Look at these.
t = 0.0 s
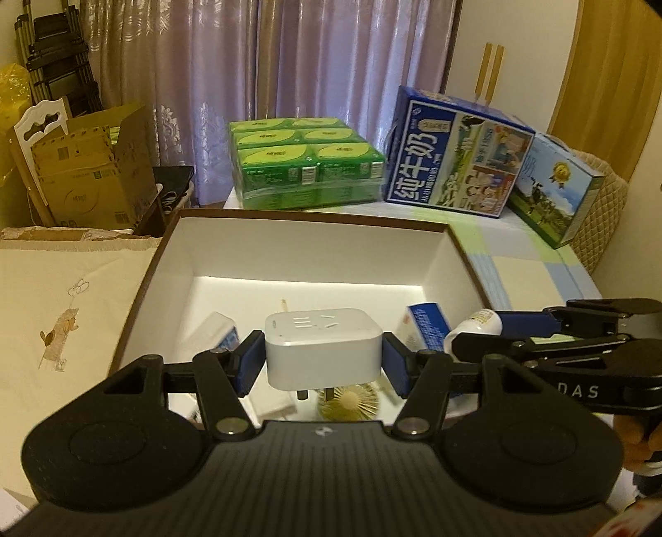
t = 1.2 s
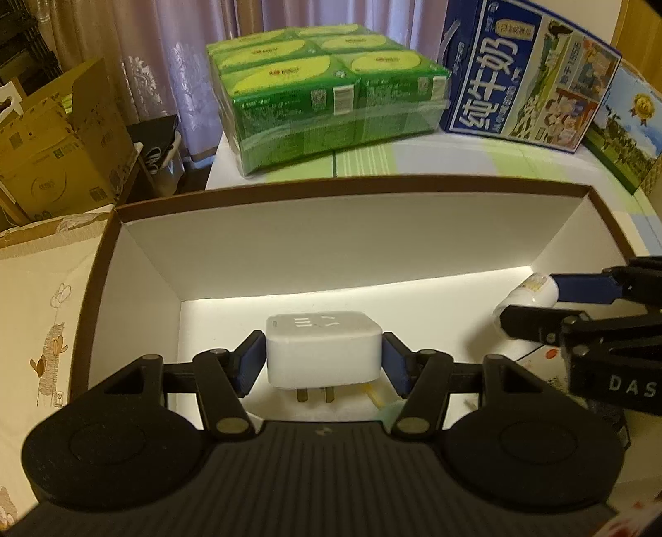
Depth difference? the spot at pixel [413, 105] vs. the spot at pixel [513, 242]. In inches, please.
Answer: 3.9
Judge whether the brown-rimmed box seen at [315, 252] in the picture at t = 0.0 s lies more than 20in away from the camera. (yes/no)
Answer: No.
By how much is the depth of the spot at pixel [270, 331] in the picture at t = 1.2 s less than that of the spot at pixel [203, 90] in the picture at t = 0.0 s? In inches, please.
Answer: 44.5
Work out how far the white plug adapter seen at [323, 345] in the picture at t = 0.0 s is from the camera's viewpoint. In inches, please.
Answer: 5.1
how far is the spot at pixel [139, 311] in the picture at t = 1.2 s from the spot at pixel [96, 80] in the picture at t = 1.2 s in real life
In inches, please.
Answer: 33.0
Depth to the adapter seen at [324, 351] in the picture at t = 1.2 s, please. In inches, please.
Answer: 5.1
